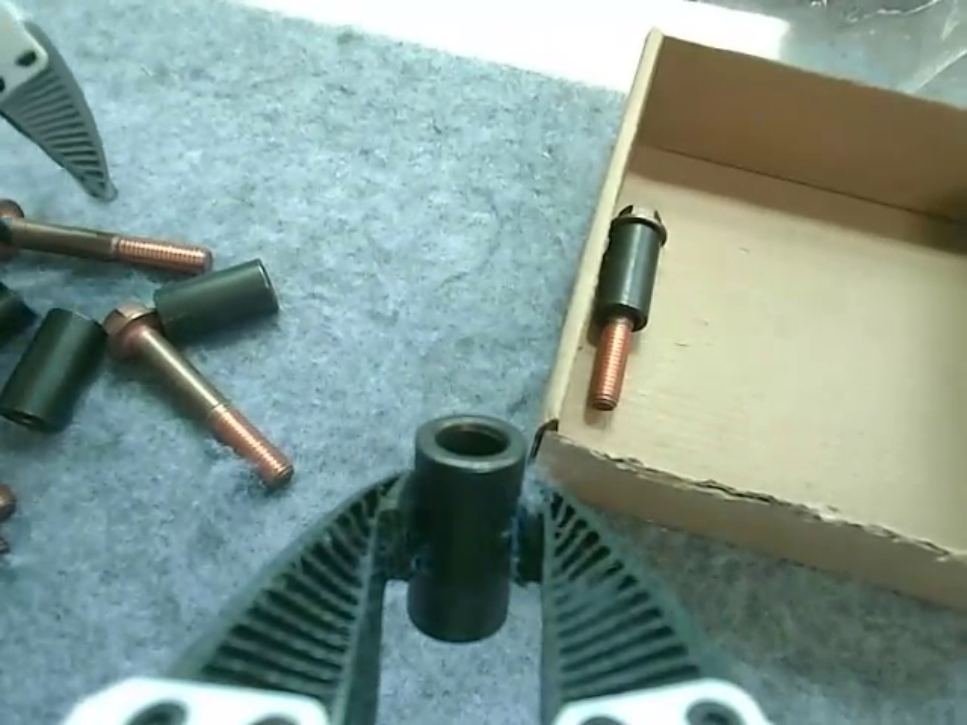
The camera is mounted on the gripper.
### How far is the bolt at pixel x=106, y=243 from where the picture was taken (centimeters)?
22.6 cm

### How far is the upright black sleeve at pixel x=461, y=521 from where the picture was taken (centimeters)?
11.5 cm

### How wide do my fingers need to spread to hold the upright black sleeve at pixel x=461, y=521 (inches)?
0.7 in

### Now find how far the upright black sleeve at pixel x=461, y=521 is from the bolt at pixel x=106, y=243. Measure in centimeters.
17.9 cm

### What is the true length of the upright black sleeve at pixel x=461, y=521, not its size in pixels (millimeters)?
41 mm

